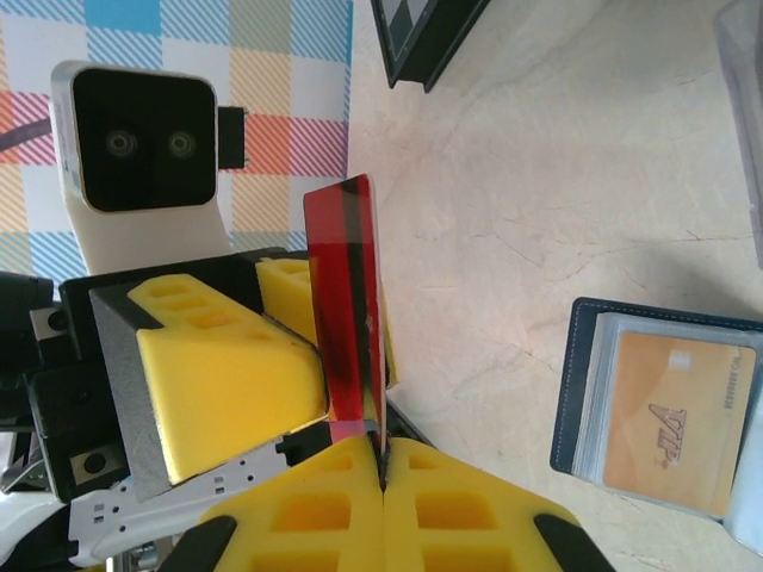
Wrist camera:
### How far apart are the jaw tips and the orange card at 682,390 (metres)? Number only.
0.195

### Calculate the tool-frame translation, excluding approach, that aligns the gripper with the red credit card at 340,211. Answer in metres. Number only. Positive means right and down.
[-0.008, -0.047]

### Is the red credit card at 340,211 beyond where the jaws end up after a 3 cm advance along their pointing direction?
no

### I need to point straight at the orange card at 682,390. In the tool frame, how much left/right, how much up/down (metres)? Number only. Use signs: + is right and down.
[0.145, 0.070]

